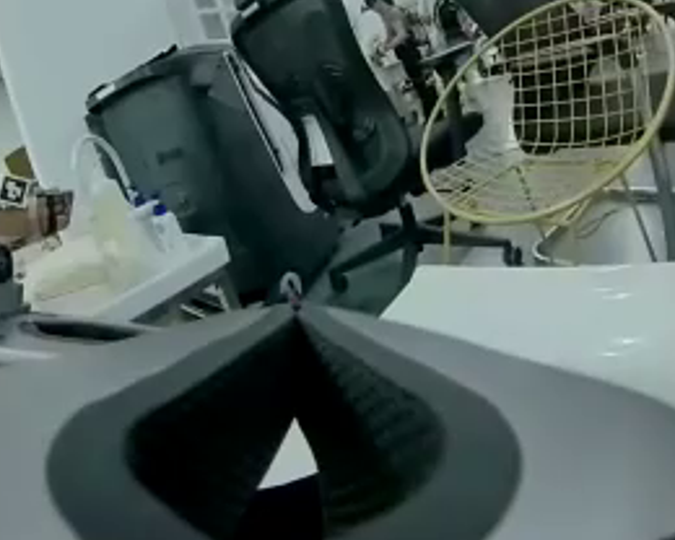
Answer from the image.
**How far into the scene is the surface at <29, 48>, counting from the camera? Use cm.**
114.5 cm, roughly.

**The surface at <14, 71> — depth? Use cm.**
The surface at <14, 71> sits about 112.5 cm away.

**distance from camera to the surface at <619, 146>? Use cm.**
About 71.3 cm.

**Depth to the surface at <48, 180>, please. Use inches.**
The depth is 51.3 in.

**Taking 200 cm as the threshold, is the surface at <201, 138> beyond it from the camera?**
no

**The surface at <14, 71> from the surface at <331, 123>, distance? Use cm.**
Straight line: 132.2 cm.

